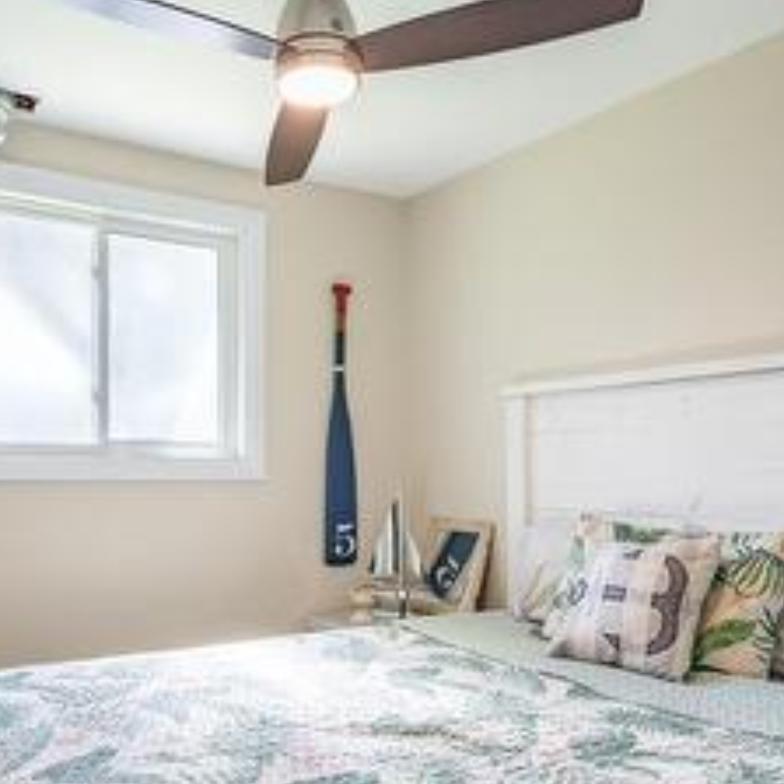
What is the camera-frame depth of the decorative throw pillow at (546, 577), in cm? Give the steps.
Opposite edges: (555, 518), (536, 624)
True span across the line of sight ~ 38.5 cm
Span in pixels = sqrt((555 - 536)**2 + (624 - 518)**2) = 108 px
Focal length ~ 810 px
Distance from the camera = focal length * true span / span in pixels = 810 * 38.5 / 108 = 288.8 cm
